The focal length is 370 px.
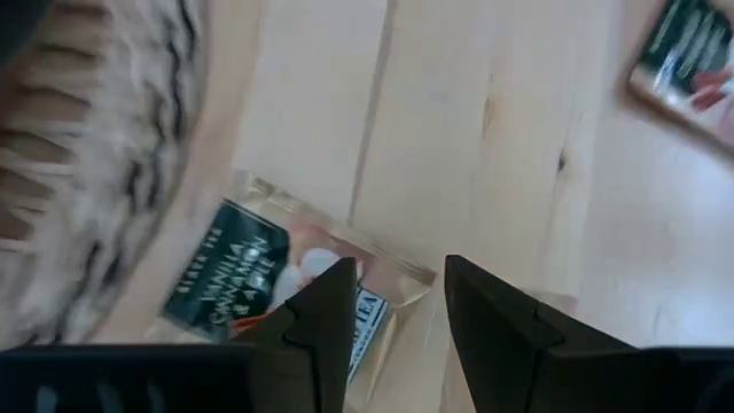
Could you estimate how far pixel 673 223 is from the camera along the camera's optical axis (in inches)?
5.74

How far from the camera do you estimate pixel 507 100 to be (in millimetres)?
142

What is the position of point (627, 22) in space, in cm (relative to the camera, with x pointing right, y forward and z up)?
(10.6, 15.1, 7.7)

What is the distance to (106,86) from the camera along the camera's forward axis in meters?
0.12

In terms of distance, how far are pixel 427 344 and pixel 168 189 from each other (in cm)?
10.4

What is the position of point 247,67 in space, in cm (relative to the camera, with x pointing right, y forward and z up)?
(-4.4, 13.2, 5.1)

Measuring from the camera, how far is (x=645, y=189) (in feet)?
0.48

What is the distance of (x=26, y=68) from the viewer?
0.12 m

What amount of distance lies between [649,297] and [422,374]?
9.4cm

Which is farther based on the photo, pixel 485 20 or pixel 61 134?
pixel 485 20

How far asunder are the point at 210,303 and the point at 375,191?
6.7 centimetres

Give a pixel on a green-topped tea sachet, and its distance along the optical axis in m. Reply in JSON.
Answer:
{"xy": [247, 270], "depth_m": 0.122}

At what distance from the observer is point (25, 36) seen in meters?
0.12

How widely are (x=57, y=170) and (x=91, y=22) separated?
51mm

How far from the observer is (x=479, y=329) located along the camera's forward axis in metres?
0.08

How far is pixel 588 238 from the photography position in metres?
0.14

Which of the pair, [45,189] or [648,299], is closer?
[45,189]

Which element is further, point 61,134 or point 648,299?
point 648,299
